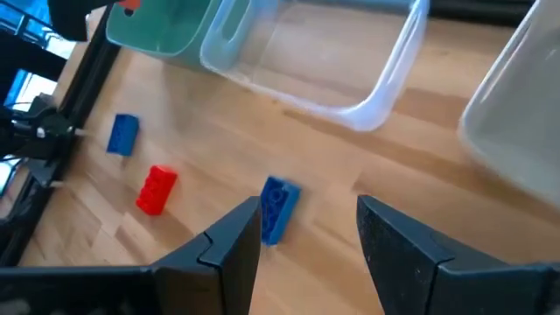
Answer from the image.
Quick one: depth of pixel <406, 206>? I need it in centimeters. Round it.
Its depth is about 25cm.
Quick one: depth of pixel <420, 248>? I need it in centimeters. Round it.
Its depth is about 7cm.
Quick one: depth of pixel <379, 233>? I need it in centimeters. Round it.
Its depth is about 9cm.
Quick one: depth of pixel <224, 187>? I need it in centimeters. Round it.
Its depth is about 35cm.
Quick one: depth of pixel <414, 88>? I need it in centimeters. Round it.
Its depth is about 27cm.
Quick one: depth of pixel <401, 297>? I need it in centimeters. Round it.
Its depth is about 7cm.
